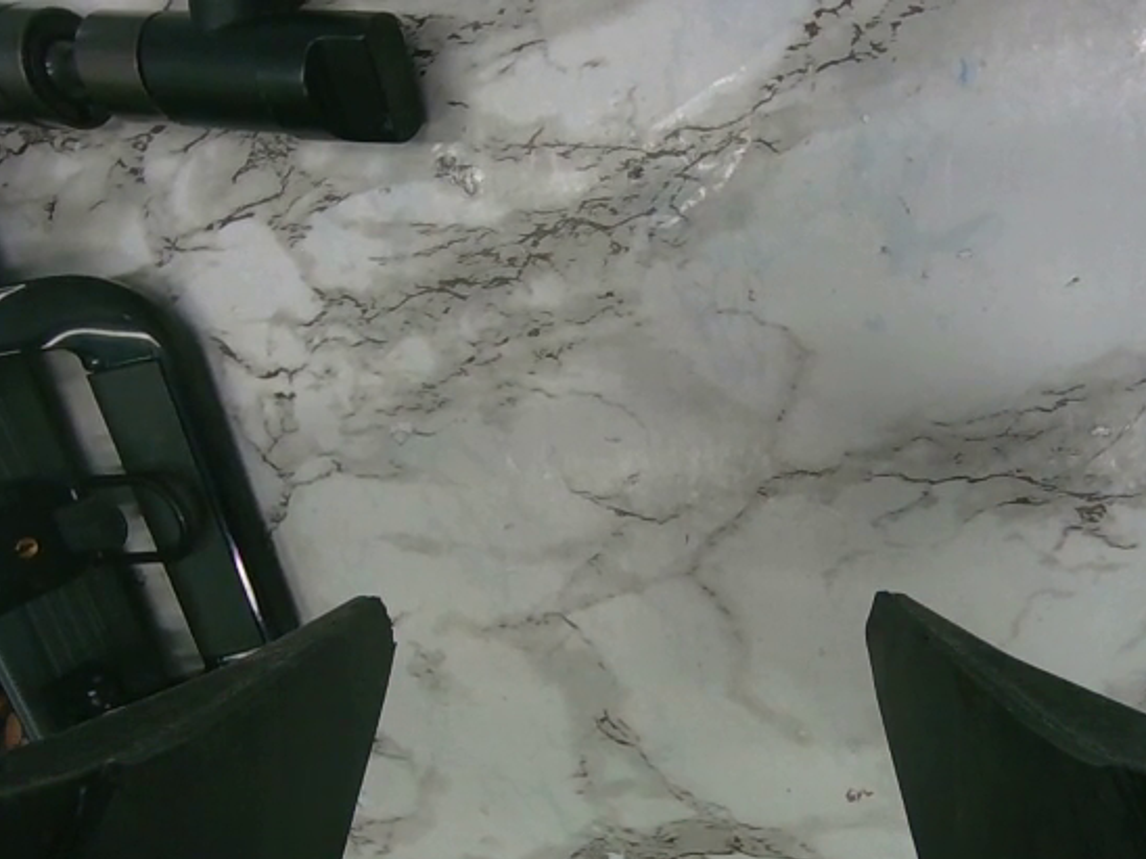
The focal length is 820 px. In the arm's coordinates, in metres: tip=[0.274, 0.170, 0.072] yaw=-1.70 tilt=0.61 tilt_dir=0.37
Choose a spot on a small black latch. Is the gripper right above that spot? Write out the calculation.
Small black latch: at (51, 531)
Where the gripper would land: (712, 508)
Error right in the image ~ -0.186 m
Error up in the image ~ -0.015 m
Image right, in the arm's axes = (cos(yaw), sin(yaw)) = (cos(-1.70), sin(-1.70)) = (-0.129, -0.992)
Image up, in the arm's axes = (-sin(yaw), cos(yaw)) = (0.992, -0.129)
Move = error right * image right + error up * image up = -0.186 * (-0.129, -0.992) + (-0.015) * (0.992, -0.129) = (0.009, 0.186) m
Target = tip + move = (0.274, 0.170) + (0.009, 0.186) = (0.283, 0.356) m
Distance to move = sqrt(0.009**2 + 0.186**2) = 0.186 m
Lined up (within 0.02 m)? 0.186 >= 0.02, so no
